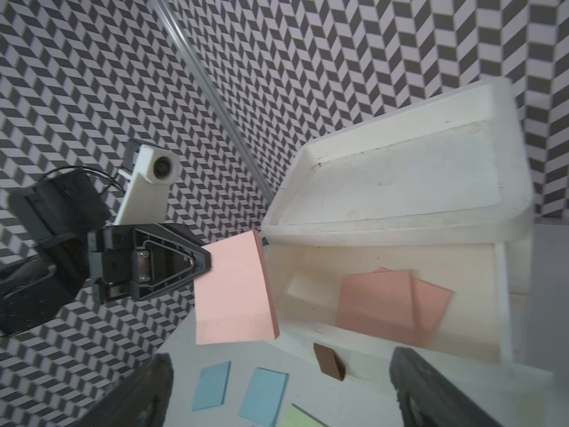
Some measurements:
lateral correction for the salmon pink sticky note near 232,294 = left by 28 mm
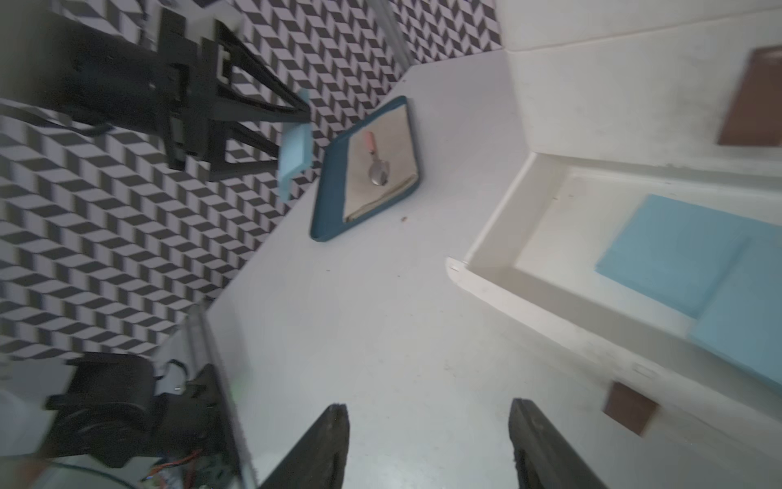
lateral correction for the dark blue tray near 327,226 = left by 144 mm
